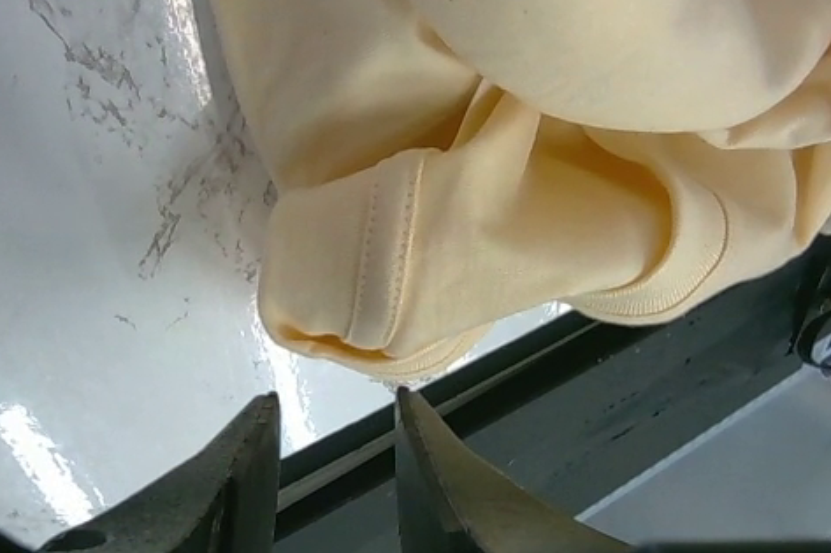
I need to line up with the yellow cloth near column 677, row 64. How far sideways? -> Right 6.2 cm.
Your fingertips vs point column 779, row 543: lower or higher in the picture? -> Higher.
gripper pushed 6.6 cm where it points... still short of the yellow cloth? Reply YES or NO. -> NO.
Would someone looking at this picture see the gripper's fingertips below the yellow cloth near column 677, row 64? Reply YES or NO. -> YES.
